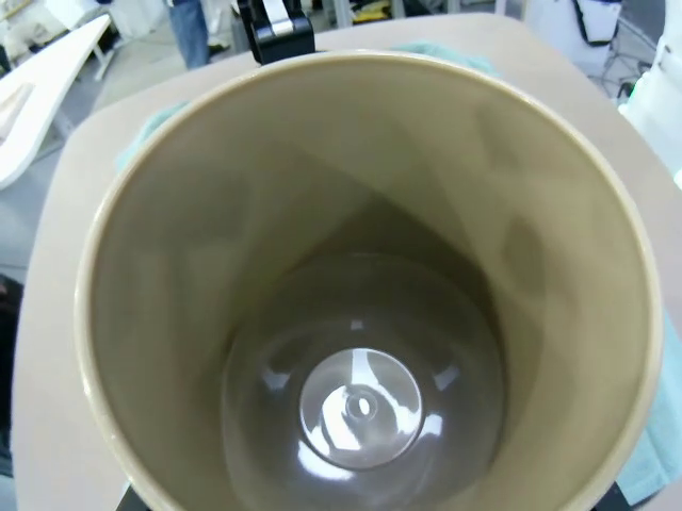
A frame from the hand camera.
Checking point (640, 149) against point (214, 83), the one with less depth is point (640, 149).
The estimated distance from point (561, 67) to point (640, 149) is 130 millimetres.
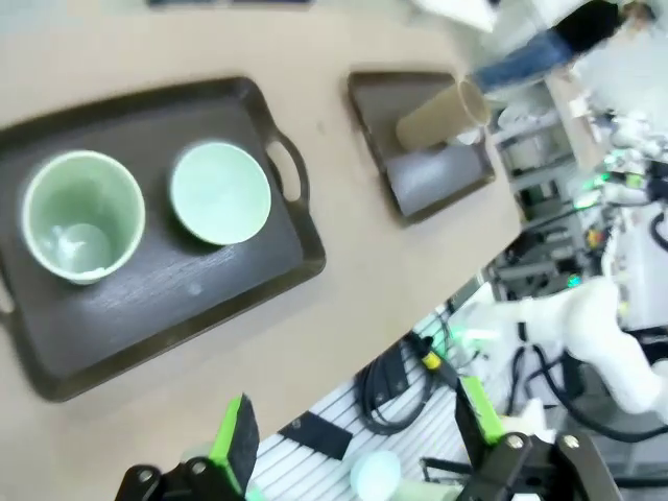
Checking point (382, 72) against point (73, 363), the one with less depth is point (73, 363).
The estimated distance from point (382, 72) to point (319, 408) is 634 millimetres.
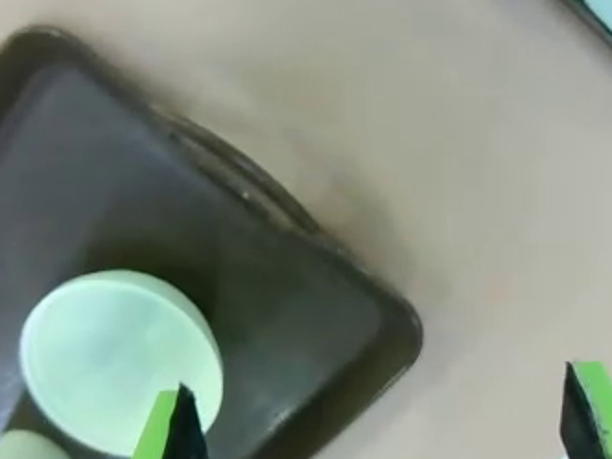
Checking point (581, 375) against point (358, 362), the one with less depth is point (581, 375).
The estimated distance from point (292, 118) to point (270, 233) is 65 millimetres.
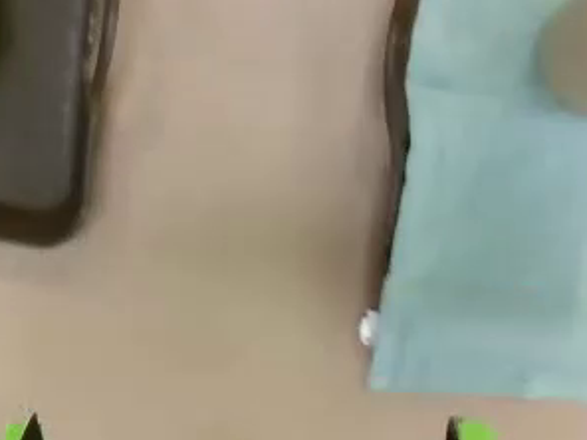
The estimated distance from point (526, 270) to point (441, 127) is 97 millimetres.
